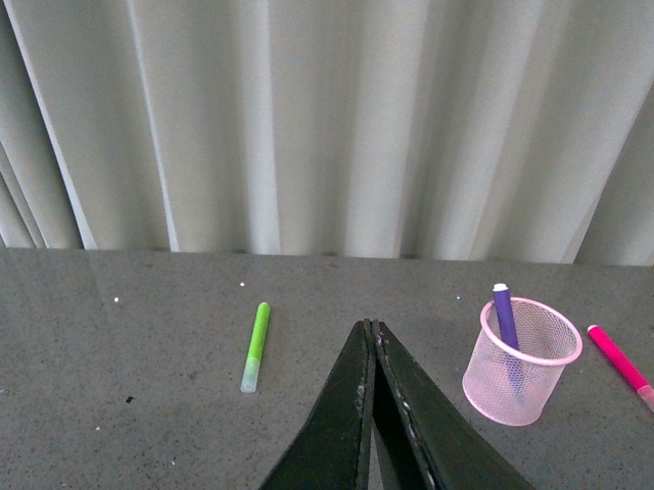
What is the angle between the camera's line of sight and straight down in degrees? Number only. 61
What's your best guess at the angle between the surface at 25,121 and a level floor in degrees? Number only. 86
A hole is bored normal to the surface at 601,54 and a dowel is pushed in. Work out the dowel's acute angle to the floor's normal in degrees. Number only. 85
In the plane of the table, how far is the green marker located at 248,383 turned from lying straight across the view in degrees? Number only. 90
